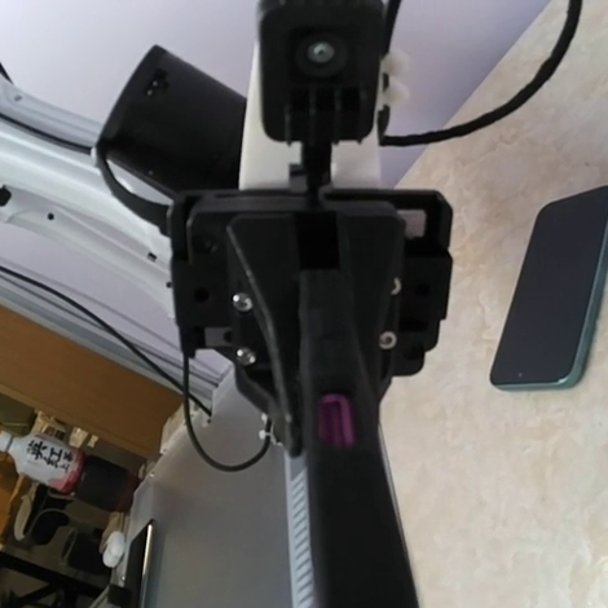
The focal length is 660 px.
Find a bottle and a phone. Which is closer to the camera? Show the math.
Bottle: at (44, 458), depth ≈ 93.9 cm
Phone: at (545, 346), depth ≈ 39.7 cm
Compare the depths: 39.7 < 93.9
Closer: phone
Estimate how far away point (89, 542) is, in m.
3.210
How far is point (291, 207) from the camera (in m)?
0.217
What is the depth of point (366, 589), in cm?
6.8
